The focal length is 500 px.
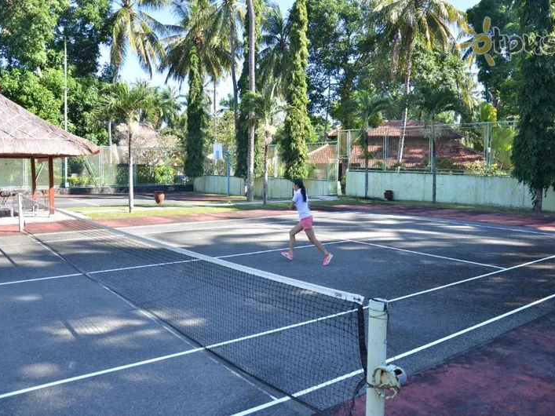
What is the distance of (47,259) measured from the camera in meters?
12.0

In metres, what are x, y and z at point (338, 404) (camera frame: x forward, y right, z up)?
(4.82, 0.60, -1.92)

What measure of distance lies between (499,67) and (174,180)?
106 feet

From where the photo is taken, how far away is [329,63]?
1934 inches

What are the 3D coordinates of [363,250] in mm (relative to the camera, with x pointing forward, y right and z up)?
(13019, 2250, -1125)

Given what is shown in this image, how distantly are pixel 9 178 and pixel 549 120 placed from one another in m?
32.2

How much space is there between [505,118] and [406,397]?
44045 mm

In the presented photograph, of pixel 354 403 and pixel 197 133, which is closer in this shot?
pixel 354 403

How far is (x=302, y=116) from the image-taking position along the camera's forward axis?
29508mm

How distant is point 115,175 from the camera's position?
37.8 m

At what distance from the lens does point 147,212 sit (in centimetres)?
2252

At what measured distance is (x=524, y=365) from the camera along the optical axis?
5762 mm

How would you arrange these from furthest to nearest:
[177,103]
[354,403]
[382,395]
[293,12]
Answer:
[177,103]
[293,12]
[354,403]
[382,395]

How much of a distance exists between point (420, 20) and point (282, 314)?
29.7m

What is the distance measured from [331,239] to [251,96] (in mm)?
12817

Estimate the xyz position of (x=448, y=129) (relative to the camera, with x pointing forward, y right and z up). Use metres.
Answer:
(27.26, 9.43, 4.31)

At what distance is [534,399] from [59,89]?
129ft

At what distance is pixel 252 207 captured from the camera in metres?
25.2

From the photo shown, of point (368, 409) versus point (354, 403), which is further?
point (354, 403)

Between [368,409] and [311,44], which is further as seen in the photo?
[311,44]

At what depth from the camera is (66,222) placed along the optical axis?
62.7 feet

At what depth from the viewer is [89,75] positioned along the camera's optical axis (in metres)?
41.6

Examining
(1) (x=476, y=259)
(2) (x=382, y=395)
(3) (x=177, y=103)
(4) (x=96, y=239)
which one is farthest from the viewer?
(3) (x=177, y=103)
